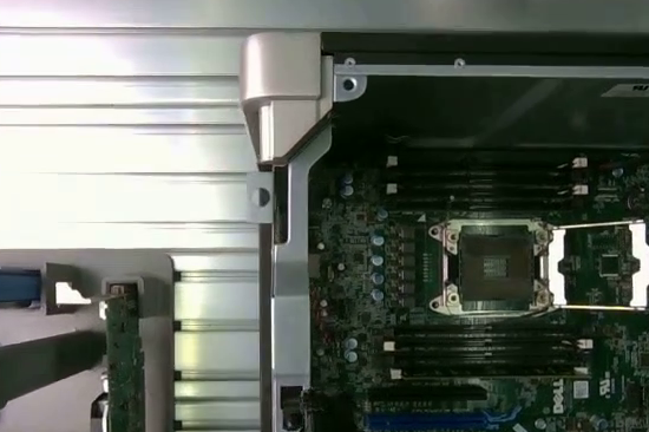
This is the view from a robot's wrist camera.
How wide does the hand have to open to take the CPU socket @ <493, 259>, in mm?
81 mm
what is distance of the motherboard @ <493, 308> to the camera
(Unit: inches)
14.0 in
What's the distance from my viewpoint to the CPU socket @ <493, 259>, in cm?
35.6 cm
